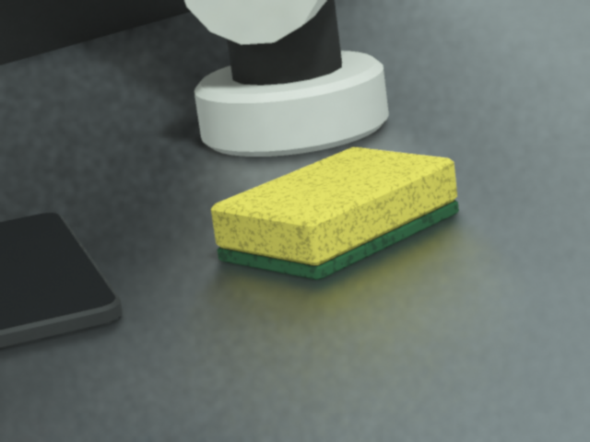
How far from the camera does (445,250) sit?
0.68 metres

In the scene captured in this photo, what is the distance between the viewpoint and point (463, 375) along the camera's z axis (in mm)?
554

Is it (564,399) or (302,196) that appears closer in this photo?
(564,399)

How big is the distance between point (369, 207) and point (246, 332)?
94 millimetres

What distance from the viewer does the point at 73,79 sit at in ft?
3.72

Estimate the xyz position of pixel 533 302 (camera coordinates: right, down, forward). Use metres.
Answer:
(0.091, 0.031, 0.611)

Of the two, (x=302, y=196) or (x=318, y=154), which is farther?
(x=318, y=154)

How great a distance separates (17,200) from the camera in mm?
847

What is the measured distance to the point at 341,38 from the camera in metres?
1.15

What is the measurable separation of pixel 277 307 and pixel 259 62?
0.26 meters

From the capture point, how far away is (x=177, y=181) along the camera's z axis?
0.84m

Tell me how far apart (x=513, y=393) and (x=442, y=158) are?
206mm

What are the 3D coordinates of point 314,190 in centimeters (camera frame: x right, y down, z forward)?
(0.9, -1.4, 70.1)

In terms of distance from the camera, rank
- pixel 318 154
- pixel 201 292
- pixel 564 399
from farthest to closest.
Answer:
pixel 318 154
pixel 201 292
pixel 564 399

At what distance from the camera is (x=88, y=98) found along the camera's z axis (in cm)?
106.5

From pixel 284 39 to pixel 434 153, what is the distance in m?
0.11

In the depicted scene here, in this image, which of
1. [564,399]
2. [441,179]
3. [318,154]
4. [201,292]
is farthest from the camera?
[318,154]

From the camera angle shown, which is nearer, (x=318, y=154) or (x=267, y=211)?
(x=267, y=211)

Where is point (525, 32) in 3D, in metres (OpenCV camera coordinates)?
(0.156, -0.128, 1.086)

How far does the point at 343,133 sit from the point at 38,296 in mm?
249

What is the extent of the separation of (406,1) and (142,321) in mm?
664

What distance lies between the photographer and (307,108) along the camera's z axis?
2.794 feet

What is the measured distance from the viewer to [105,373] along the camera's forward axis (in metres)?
0.60
